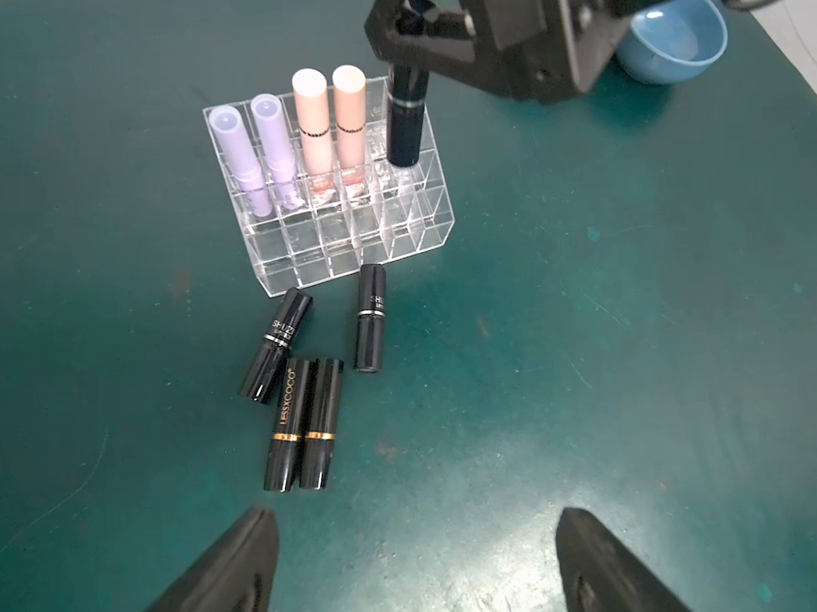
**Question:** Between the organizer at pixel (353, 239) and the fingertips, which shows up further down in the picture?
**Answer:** In the picture, the fingertips appear further down.

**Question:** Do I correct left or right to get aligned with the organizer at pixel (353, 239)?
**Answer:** Confirmed: left.

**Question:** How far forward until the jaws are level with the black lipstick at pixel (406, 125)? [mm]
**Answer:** Looks like 130 mm.

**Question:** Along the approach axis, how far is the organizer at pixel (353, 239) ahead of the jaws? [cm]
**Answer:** Something like 21.9 cm.

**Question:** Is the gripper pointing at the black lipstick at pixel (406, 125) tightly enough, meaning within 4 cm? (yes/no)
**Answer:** no

